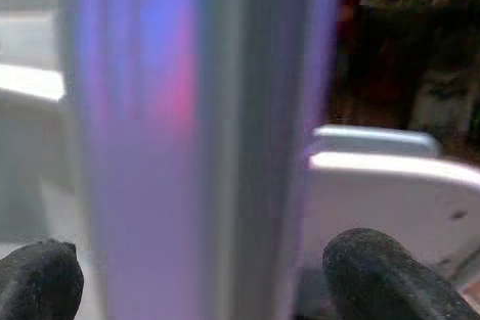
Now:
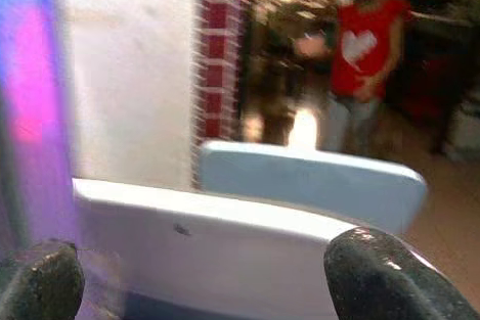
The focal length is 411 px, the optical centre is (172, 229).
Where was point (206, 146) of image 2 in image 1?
hidden
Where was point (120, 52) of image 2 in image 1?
hidden
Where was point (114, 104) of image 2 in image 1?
hidden
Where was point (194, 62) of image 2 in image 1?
hidden
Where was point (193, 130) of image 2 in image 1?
hidden
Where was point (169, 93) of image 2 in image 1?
hidden
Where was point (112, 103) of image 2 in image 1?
hidden
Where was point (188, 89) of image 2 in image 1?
hidden
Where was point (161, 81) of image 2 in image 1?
hidden
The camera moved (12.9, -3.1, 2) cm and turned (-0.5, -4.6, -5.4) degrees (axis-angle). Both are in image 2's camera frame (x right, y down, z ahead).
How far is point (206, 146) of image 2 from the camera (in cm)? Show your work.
In image 1: hidden, so can't triangulate
Depth ≈ 73.4 cm
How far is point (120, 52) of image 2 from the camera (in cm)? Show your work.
In image 1: hidden, so can't triangulate
Depth ≈ 82.0 cm
